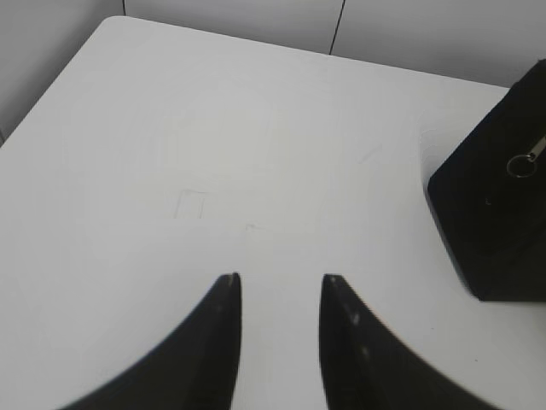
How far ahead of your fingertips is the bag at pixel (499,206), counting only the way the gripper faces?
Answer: About 25.5 centimeters
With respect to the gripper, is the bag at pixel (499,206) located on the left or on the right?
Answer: Right
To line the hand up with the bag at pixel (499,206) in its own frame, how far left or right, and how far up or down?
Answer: Right: 20.0 centimeters and down: 7.3 centimeters
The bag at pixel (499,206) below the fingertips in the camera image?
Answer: No
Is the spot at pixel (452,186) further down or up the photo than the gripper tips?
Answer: Up
